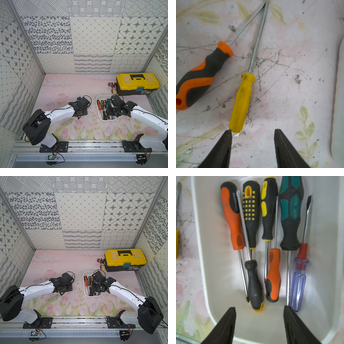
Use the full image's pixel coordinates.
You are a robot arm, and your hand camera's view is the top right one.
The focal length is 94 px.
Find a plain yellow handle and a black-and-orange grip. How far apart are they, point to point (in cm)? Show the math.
Plain yellow handle: at (242, 102), depth ≈ 10.9 cm
Black-and-orange grip: at (199, 78), depth ≈ 9.2 cm
Difference in the image plane ≈ 4.8 cm
Depth difference = 10.9 - 9.2 = 1.7 cm
Total distance = √(difference in the image plane² + depth difference²) = √(4.8² + 1.7²) = 5.1 cm
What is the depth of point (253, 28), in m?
0.120
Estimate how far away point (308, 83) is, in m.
0.143
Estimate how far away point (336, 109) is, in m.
0.147
